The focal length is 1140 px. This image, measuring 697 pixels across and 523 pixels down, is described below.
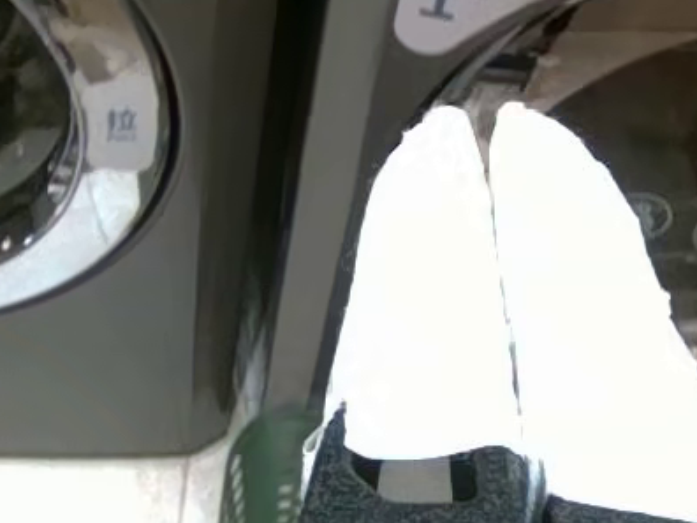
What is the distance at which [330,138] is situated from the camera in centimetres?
86.4

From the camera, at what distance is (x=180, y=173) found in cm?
91.3

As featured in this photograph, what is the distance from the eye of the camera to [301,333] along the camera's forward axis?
3.619ft

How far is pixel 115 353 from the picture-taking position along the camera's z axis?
3.700 feet

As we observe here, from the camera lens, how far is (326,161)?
887mm

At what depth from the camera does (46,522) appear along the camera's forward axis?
1.28 metres

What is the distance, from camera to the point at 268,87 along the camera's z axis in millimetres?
898

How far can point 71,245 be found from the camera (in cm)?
97.6

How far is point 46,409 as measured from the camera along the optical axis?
3.972 ft

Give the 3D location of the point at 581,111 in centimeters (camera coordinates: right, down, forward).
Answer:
(16.3, -10.5, 79.7)
